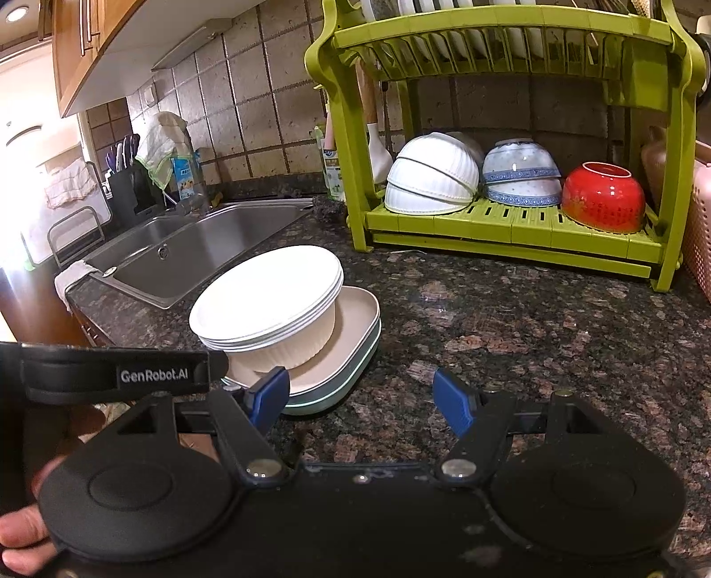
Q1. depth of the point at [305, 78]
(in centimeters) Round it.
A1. Its depth is about 65 cm.

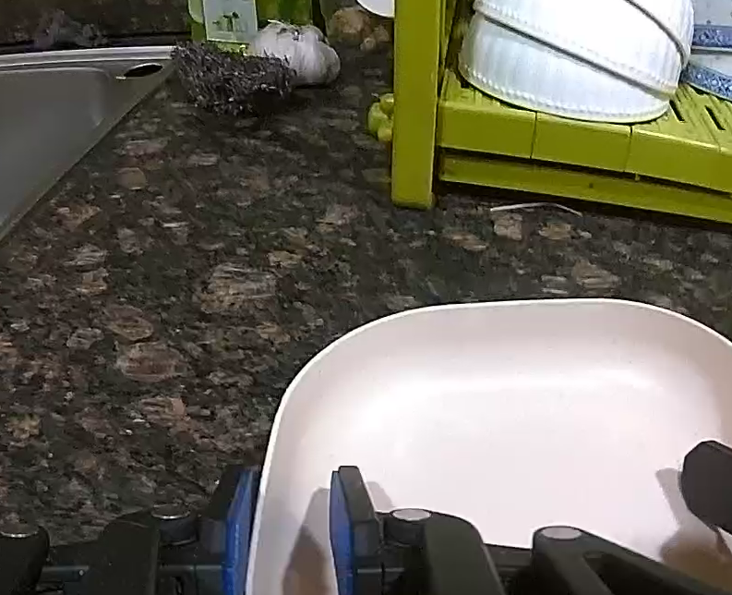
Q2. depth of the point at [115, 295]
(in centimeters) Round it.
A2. Its depth is about 30 cm.

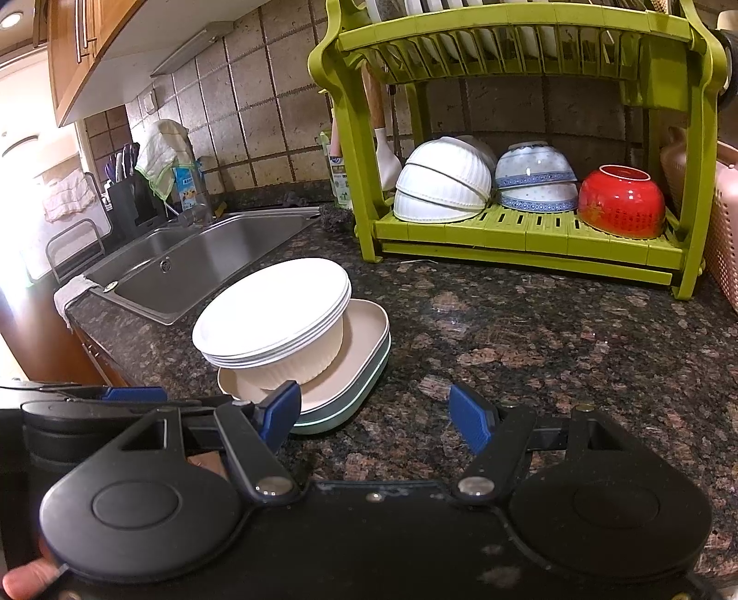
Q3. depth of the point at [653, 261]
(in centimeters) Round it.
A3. Its depth is about 28 cm.

